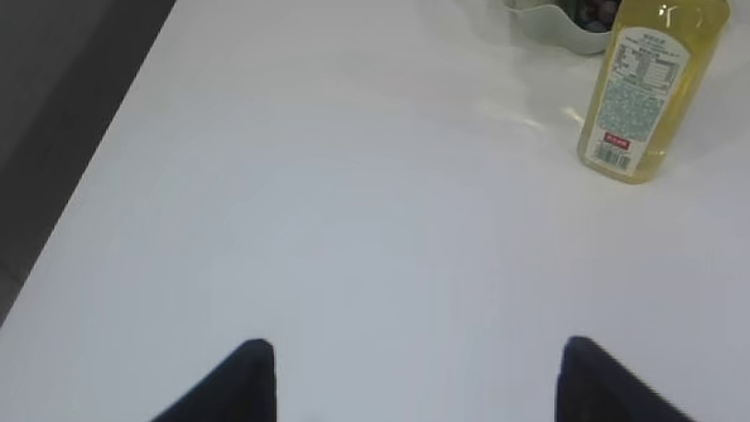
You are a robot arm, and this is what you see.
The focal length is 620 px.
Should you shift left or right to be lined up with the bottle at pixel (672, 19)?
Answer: Right.
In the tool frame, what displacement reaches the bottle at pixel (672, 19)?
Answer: Right 0.144 m, then up 0.050 m, then forward 0.262 m.
